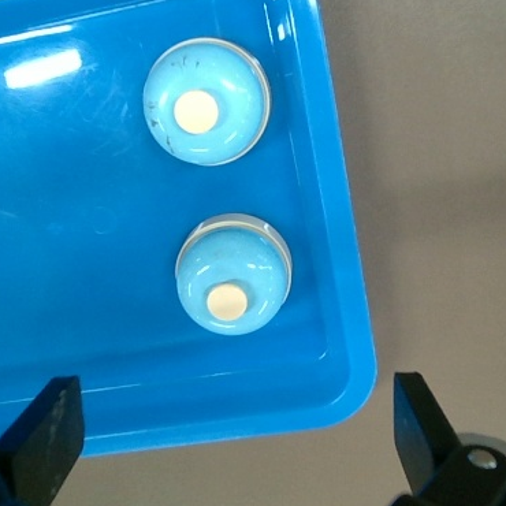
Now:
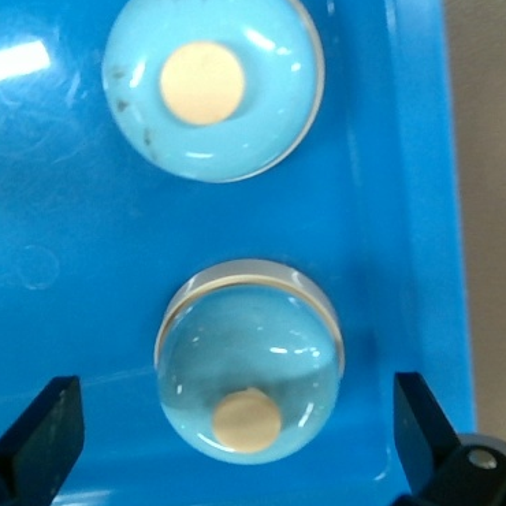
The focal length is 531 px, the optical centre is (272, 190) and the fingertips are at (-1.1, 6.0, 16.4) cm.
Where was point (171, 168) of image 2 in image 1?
[183, 158]
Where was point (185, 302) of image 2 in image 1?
[193, 238]
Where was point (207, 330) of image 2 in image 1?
[205, 252]
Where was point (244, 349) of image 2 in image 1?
[226, 262]
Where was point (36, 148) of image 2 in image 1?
[102, 147]
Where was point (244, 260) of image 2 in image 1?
[229, 213]
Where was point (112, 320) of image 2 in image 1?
[149, 252]
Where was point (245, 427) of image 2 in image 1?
[226, 305]
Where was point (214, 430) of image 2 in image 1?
[208, 308]
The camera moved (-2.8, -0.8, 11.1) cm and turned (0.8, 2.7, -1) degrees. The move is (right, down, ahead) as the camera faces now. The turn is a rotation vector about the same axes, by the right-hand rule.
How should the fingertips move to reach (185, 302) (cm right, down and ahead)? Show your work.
In image 1: (193, 238)
Lens distortion: small
Corrected for the turn = (193, 238) rotated by (-0.8, -2.7, 1) degrees = (166, 244)
Shift in y = 244 - 302 = -58 px
Pixels from centre = 244 - 190 = 54 px
Depth = (focal length · move down - pixels from centre · move ahead) / shift = (531 · (-0.8) - 54 · 11.1) / (-58) = (-424.8 - 599.4) / (-58) = -1024.2 / (-58) = 17.7 cm
Right of the camera = (x - centre x) · depth / focal length = (185 - 272) · 17.7 / 531 = -2.9 cm
Down from the camera = (y - centre y) · depth / focal length = (302 - 190) · 17.7 / 531 = 3.7 cm
From the fingertips = (right, down, depth) - fingertips = (-2.9, 3.7, 17.7) - (-1.1, 6.0, 16.4) = (-1.8, -2.3, 1.3) cm
Between the fingers? no
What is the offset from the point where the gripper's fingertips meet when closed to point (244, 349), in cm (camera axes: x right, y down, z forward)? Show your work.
In image 1: (226, 262)
Lens distortion: small
Corrected for the turn = (226, 262) rotated by (-0.8, -2.7, 1) degrees = (199, 269)
Shift in y = 269 - 349 = -80 px
Pixels from centre = 269 - 190 = 79 px
Depth = (focal length · move down - pixels from centre · move ahead) / shift = (531 · (-0.8) - 79 · 11.1) / (-80) = (-424.8 - 876.9) / (-80) = -1301.7 / (-80) = 16.3 cm
Right of the camera = (x - centre x) · depth / focal length = (244 - 272) · 16.3 / 531 = -0.9 cm
Down from the camera = (y - centre y) · depth / focal length = (349 - 190) · 16.3 / 531 = 4.9 cm
From the fingertips = (right, down, depth) - fingertips = (-0.9, 4.9, 16.3) - (-1.1, 6.0, 16.4) = (0.2, -1.1, -0.1) cm
Between the fingers? maybe
